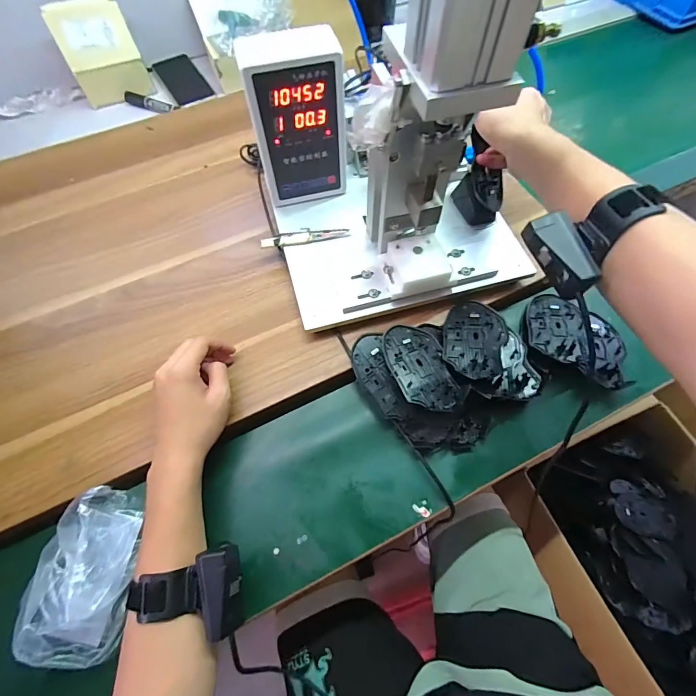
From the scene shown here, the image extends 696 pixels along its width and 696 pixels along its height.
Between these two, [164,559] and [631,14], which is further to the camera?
[631,14]

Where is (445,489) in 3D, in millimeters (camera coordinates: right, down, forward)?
(107, 156, 408)

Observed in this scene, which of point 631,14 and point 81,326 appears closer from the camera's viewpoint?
point 81,326

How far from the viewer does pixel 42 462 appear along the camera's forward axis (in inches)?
15.30

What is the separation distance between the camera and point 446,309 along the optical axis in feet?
1.547

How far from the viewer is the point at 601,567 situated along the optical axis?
0.717 metres

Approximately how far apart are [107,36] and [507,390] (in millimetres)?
920

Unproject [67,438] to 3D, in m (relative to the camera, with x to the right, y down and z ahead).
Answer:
(-0.302, 0.098, 0.399)

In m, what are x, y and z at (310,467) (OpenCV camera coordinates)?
(-0.042, 0.134, 0.415)

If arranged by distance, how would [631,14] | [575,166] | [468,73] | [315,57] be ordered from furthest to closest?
[631,14], [315,57], [575,166], [468,73]

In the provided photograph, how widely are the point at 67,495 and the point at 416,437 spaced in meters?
0.373

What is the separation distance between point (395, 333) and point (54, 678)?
47.1 centimetres

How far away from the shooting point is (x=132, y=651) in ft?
1.009

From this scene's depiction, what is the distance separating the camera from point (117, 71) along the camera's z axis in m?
0.715

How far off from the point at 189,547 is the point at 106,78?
0.860 metres

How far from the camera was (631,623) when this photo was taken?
665 millimetres

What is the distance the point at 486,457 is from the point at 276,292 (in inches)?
13.09

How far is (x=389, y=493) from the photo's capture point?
16.20 inches

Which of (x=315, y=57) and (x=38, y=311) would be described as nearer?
(x=315, y=57)

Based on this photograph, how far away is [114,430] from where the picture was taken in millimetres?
410

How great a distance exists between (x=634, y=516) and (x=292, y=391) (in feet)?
2.349

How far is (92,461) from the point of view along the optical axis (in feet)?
1.303

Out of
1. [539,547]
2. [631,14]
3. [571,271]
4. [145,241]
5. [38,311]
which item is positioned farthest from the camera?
[631,14]
